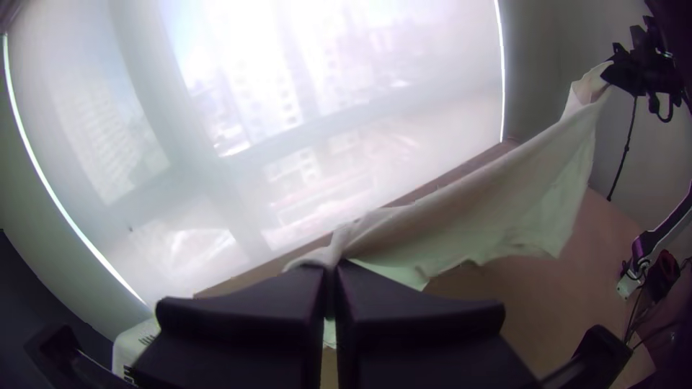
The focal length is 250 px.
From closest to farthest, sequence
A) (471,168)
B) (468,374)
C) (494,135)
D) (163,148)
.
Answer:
1. (468,374)
2. (163,148)
3. (471,168)
4. (494,135)

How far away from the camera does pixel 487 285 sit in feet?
1.336

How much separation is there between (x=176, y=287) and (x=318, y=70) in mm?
940

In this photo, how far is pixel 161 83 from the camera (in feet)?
1.625

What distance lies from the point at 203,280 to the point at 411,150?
94.9 cm

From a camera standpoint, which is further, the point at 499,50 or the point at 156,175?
the point at 499,50

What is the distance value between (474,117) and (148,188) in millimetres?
1279

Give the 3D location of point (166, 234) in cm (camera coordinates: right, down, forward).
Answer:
(-54.2, 11.9, 70.2)

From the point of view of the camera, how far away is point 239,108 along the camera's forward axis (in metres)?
0.614

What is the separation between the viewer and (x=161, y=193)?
0.634 metres

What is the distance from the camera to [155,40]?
42.8 cm

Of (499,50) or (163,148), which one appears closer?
(163,148)

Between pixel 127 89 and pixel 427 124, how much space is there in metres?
1.001

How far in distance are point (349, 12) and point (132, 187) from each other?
82.3cm

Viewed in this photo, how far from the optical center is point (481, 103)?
899 mm

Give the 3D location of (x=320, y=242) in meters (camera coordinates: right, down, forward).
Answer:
(-0.021, 0.112, 0.640)

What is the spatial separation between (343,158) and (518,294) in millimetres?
648

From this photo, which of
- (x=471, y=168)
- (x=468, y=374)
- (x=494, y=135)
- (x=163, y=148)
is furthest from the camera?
(x=494, y=135)

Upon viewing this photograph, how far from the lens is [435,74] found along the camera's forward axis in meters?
0.756

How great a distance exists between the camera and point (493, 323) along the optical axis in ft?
0.133

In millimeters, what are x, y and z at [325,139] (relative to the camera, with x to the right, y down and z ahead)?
(-9, -185, 757)

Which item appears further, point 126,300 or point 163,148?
point 126,300

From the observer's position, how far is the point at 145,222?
651mm
